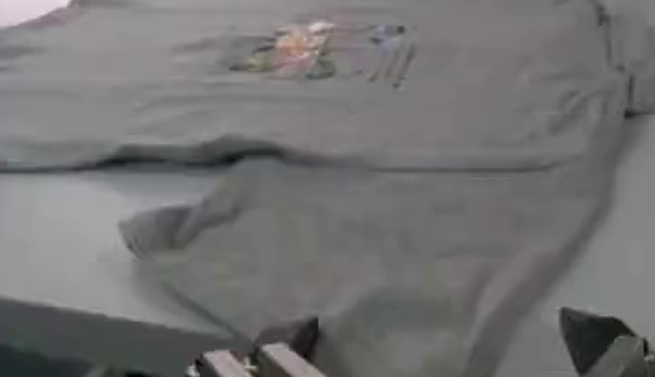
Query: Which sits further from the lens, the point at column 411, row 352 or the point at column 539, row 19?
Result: the point at column 539, row 19
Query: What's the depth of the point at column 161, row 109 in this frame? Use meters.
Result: 0.431 m
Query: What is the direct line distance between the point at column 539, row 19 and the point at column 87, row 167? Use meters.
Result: 0.384 m
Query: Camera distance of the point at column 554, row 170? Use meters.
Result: 0.303 m
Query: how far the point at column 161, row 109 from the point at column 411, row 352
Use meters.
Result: 0.279 m
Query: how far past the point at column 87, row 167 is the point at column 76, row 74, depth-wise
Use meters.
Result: 0.135 m
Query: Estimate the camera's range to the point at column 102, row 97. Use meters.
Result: 0.465 m
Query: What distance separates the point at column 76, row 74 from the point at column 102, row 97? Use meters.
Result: 0.062 m
